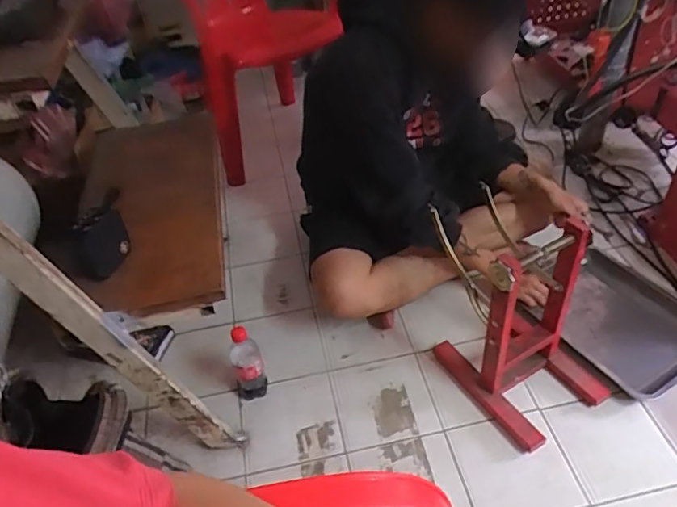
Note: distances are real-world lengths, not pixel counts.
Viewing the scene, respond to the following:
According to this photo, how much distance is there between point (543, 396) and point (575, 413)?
0.236ft

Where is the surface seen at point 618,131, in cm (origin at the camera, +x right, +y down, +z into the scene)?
(106.5, -46.3, 213.4)

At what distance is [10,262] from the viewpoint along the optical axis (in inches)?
30.72

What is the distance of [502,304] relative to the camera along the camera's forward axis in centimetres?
103.2

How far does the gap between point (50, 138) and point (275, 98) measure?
3.672 ft

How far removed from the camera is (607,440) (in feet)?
3.702

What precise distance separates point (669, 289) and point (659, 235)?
0.670 ft

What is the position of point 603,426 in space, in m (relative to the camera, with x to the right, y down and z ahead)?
(0.551, 0.361, 1.167)

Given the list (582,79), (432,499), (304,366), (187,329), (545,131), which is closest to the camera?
(432,499)

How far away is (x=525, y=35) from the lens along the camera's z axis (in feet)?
4.018

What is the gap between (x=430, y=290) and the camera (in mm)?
1437

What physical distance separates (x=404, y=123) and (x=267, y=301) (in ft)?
2.082

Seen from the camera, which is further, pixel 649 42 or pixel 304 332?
pixel 649 42

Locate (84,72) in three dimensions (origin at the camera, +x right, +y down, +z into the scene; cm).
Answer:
(-61.1, -43.6, 134.9)

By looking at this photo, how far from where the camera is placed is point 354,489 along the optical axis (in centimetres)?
47.5

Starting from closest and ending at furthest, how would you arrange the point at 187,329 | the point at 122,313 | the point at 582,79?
1. the point at 122,313
2. the point at 187,329
3. the point at 582,79

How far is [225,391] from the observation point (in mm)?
1315

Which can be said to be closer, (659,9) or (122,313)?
(122,313)

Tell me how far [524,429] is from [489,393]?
3.84 inches

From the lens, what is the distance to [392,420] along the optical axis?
3.965 feet

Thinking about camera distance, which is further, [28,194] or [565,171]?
[565,171]

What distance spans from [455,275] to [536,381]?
0.342 meters

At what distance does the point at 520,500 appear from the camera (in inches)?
42.37
